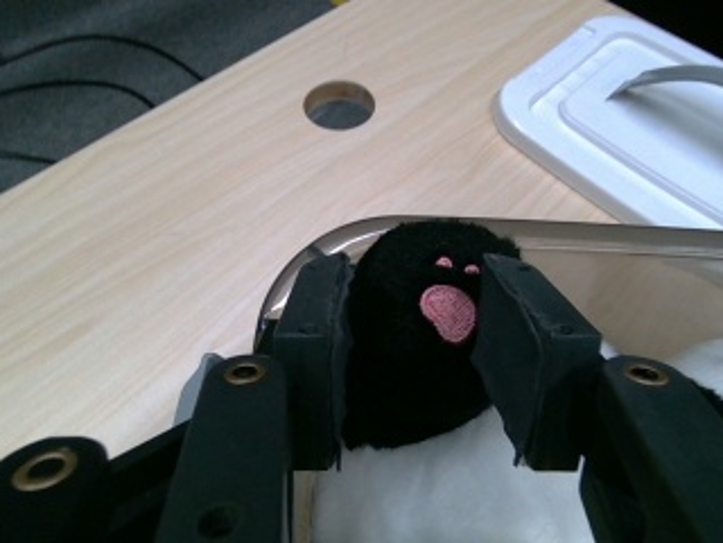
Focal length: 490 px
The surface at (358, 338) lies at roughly 10.0 cm from the camera.
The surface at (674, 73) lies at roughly 31.3 cm from the camera.
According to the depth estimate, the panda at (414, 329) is 9.8 cm from the camera.
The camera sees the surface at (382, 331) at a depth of 9.8 cm.
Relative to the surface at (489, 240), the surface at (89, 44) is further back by 124.2 cm.
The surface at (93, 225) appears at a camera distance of 29.4 cm.
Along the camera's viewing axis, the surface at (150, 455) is 6.5 cm out.
